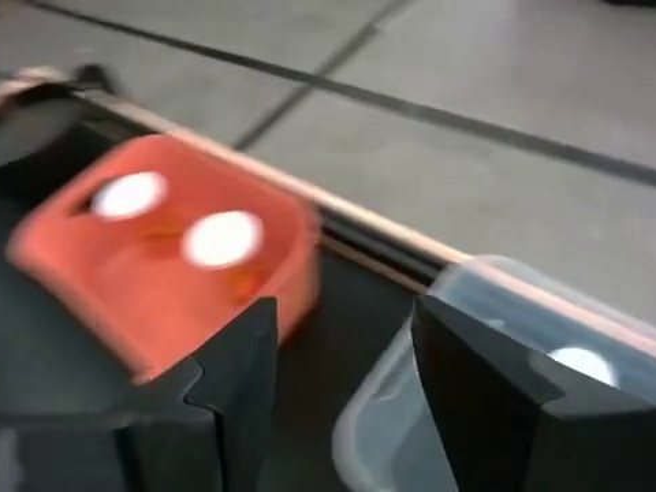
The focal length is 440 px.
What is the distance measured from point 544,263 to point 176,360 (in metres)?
1.081

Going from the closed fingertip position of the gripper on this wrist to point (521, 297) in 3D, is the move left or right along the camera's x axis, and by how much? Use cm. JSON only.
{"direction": "right", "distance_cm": 9.7}

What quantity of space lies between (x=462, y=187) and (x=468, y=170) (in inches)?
3.19

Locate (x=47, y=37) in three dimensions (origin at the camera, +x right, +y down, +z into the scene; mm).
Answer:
(-1740, -1292, 2652)

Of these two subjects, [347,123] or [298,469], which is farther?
[347,123]

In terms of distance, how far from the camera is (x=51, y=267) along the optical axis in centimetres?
32.2

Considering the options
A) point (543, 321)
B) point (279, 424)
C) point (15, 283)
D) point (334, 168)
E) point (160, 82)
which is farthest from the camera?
point (160, 82)

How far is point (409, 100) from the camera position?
167.6 centimetres

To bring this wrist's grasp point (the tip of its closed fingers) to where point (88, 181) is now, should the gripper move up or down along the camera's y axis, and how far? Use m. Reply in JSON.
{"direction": "up", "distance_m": 0.070}

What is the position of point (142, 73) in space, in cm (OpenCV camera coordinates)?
(-91.8, -85.8, 215.3)

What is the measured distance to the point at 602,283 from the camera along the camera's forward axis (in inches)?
43.74

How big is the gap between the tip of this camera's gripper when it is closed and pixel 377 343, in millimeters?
201

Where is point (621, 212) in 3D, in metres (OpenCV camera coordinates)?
(0.796, -0.092, 1.229)

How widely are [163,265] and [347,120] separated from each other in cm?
138.8

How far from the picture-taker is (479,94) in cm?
162.6

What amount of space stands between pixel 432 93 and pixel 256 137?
685 millimetres

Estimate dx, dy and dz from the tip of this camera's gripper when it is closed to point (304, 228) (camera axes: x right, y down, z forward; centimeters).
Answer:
(-2.2, -2.8, 17.1)

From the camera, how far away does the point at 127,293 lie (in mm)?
371

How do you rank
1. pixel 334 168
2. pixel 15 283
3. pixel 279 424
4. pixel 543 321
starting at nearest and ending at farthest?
pixel 543 321
pixel 279 424
pixel 15 283
pixel 334 168

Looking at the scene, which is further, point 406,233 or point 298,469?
point 406,233

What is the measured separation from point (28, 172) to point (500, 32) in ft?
6.377

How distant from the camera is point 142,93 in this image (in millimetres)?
2030

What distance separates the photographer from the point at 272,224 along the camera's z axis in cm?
32.8

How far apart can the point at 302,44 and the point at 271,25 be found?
12.04 inches

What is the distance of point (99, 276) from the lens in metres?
0.373

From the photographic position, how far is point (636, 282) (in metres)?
1.100
